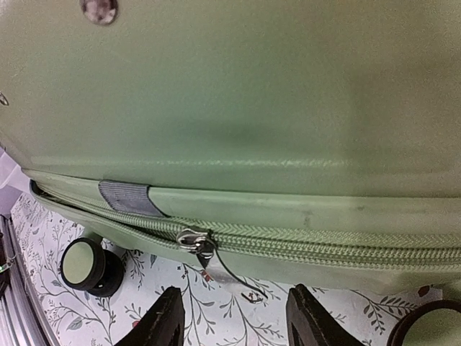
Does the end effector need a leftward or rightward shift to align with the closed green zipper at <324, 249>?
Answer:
right
